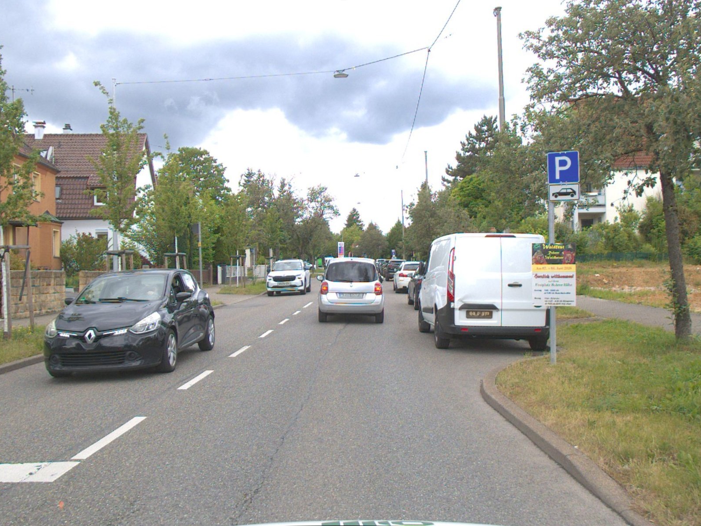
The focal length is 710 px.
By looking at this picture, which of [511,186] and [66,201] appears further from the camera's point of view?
[66,201]

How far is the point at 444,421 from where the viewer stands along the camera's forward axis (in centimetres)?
698

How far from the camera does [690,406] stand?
21.4 feet

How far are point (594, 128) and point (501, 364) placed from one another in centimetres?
398

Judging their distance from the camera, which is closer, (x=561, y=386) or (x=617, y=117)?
(x=561, y=386)

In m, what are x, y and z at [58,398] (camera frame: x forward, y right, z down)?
(8.30, -3.44, 1.52)

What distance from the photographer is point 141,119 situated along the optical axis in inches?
790

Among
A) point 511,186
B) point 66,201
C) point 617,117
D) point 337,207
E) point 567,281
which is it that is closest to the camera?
point 617,117

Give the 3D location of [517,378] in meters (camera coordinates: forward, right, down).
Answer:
(8.98, 2.11, 1.38)

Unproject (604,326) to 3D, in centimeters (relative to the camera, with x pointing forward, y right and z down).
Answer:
(1440, 515, 123)

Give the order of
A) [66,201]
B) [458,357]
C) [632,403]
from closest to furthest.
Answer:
1. [632,403]
2. [458,357]
3. [66,201]

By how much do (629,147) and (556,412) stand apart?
4354mm

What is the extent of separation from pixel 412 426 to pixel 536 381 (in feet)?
8.17

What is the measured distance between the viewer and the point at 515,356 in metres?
11.7

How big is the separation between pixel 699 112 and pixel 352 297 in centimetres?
1114

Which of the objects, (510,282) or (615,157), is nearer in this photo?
(615,157)

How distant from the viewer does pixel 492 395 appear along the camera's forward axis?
7.88 m

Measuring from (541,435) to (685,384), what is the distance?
8.72ft

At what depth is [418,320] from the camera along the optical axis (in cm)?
1892

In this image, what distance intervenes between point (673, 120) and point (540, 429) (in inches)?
122

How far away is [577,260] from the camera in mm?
41291

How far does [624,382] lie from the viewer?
8.32 m

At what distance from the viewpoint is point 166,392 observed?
8.34 meters
